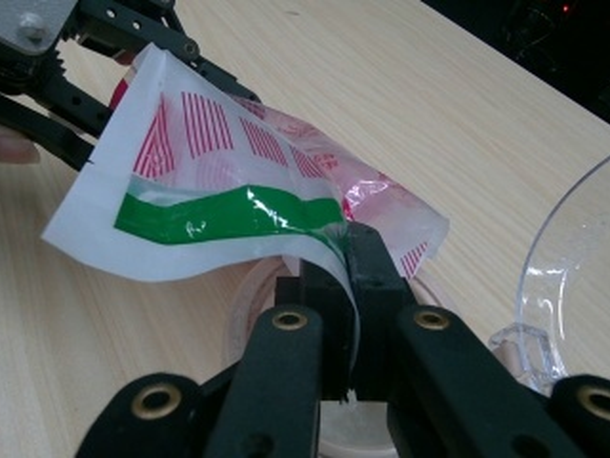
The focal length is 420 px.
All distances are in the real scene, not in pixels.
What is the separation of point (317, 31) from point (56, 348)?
0.41 metres

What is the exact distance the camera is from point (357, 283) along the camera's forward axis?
81 millimetres

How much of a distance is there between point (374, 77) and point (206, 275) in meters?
0.29

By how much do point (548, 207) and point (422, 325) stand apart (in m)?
0.32

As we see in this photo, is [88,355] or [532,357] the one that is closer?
[532,357]

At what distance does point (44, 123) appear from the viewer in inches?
6.01

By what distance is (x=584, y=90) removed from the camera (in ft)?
4.84

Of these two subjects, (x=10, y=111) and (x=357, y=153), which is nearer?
(x=10, y=111)

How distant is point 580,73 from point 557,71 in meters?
0.15

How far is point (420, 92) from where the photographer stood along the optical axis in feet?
1.37

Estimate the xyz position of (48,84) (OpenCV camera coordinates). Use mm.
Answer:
(-94, -53, 150)

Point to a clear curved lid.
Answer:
(609, 258)

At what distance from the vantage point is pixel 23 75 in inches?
5.55

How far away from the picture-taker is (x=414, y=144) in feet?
1.18

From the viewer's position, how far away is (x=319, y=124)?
35.3 cm

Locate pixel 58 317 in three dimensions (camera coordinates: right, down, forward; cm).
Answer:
(-12.6, 4.5, 20.8)

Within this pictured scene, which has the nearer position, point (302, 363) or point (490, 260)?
point (302, 363)

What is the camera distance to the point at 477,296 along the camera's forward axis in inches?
10.42
